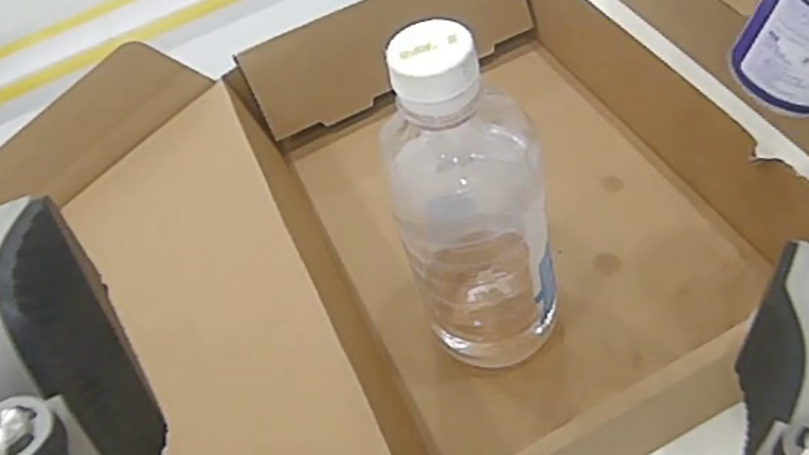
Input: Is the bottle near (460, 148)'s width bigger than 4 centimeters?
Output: Yes.
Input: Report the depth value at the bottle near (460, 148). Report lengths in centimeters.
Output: 25.1 centimeters.
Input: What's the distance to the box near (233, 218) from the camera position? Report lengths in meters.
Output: 0.374 meters.
